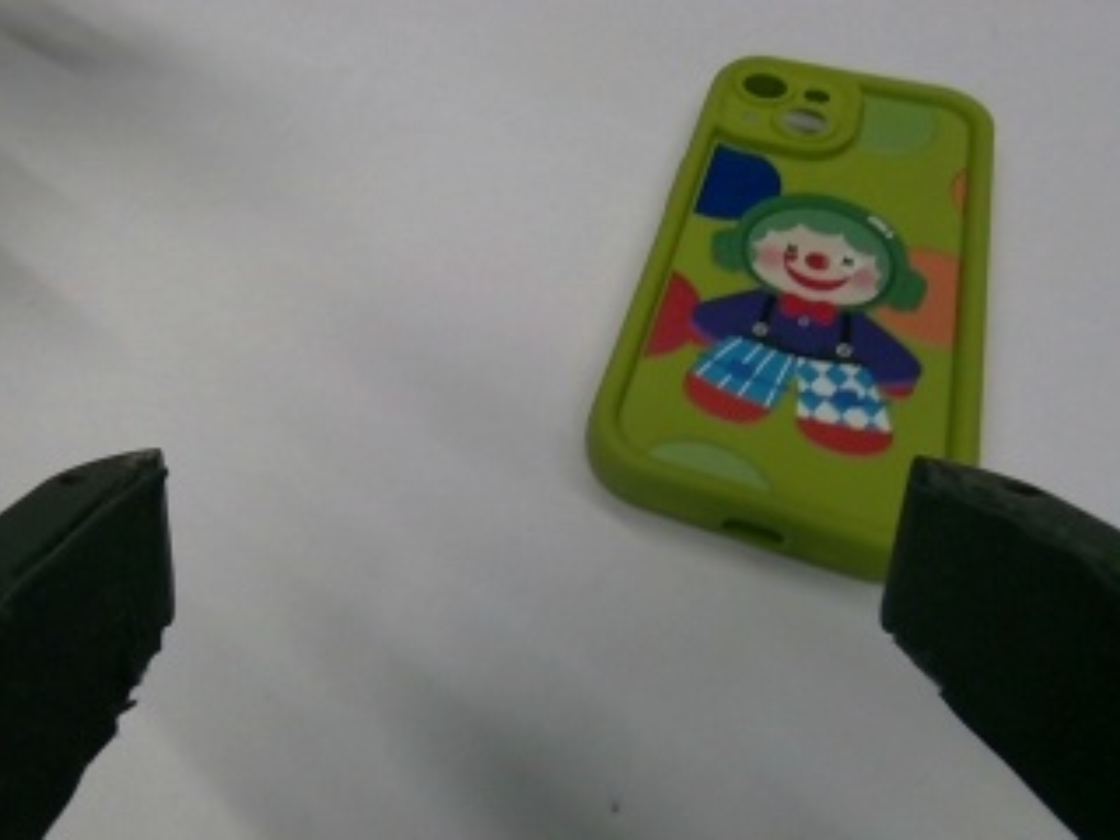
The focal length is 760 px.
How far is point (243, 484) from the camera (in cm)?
16.8
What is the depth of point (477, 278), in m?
0.195
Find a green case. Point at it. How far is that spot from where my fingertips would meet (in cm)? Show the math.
Where the fingertips would meet: pixel (510, 478), depth ~ 11.2 cm
Green case: pixel (792, 372), depth ~ 16.6 cm
Ahead = object depth - fingertip depth = 16.6 - 11.2 = 5.4 cm
Right of the fingertips ~ 6.6 cm
Down from the fingertips ~ -1.9 cm
Distance = sqrt(ahead**2 + right**2 + down**2) = sqrt(5.4**2 + 6.6**2 + (-1.9)**2) = 8.7 cm
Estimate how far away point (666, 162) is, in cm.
21.3
